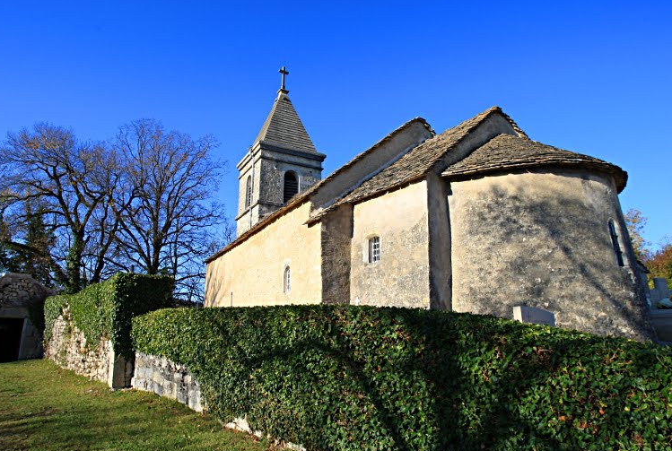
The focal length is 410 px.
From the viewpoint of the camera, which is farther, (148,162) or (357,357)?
(148,162)

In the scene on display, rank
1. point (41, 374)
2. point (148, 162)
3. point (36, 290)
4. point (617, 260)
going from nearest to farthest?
point (617, 260), point (41, 374), point (36, 290), point (148, 162)

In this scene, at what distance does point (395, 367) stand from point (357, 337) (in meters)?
0.73

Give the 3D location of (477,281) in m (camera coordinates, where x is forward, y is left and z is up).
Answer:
(11.41, -3.90, -1.52)

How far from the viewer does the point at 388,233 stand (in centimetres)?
1303

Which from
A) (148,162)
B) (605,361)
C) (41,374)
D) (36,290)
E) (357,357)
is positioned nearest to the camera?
(605,361)

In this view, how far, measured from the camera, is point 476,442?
4960 millimetres

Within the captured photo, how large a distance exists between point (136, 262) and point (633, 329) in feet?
83.6

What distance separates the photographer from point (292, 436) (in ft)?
21.4

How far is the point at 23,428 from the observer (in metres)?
7.73

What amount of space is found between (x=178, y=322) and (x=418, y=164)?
8543mm

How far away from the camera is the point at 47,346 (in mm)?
19810

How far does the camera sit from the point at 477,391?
200 inches

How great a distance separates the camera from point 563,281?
422 inches

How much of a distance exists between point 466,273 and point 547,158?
12.7 ft

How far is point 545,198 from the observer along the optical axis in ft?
37.5

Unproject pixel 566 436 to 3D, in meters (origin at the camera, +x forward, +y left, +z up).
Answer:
(4.41, -2.45, -2.23)

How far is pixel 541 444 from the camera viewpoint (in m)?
4.52

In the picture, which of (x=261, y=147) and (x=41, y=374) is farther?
(x=261, y=147)

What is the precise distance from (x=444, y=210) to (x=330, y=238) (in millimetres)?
3909

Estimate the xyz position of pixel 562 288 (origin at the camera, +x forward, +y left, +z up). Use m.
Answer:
(10.68, -5.84, -1.61)

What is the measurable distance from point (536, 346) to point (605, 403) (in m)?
0.84

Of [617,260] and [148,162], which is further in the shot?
[148,162]
